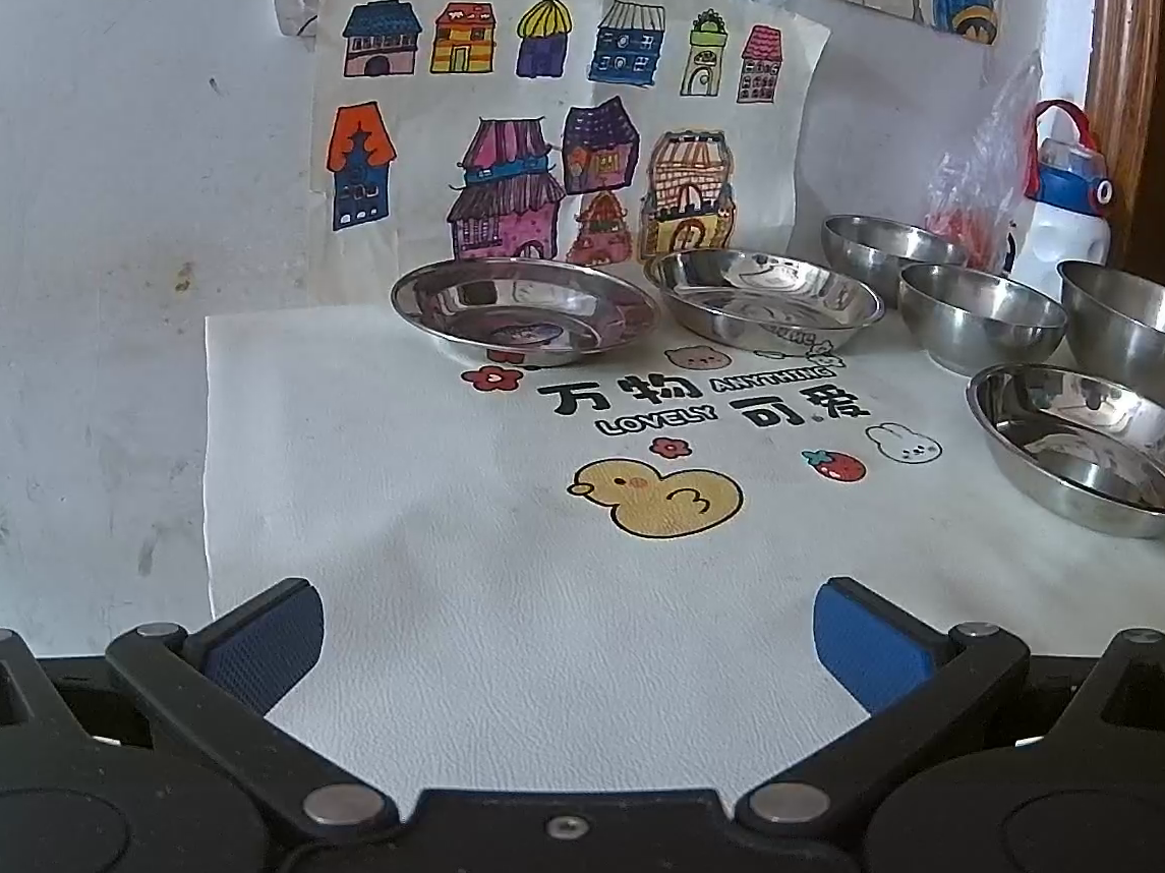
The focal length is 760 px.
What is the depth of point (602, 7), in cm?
47.0
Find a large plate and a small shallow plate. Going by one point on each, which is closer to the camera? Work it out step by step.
Large plate: pixel (1099, 449), depth ≈ 38.1 cm
Small shallow plate: pixel (523, 310), depth ≈ 49.7 cm
Depths: 38.1 < 49.7
Closer to the camera: large plate
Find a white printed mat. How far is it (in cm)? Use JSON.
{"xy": [457, 575], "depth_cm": 26.7}
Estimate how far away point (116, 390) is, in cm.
45.3
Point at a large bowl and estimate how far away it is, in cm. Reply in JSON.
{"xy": [1154, 333], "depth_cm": 37.9}
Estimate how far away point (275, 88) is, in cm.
41.7
